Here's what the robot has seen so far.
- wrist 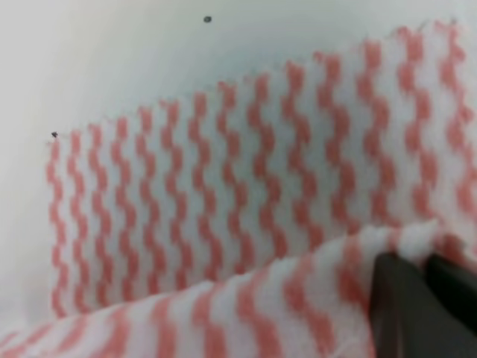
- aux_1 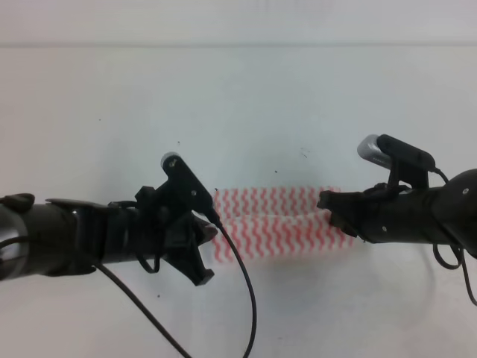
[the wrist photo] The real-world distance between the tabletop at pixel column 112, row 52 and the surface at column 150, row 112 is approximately 41mm.
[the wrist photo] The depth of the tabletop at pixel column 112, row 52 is 227mm.
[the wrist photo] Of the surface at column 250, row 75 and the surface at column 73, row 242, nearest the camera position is the surface at column 250, row 75.
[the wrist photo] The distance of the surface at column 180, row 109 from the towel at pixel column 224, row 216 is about 54mm.
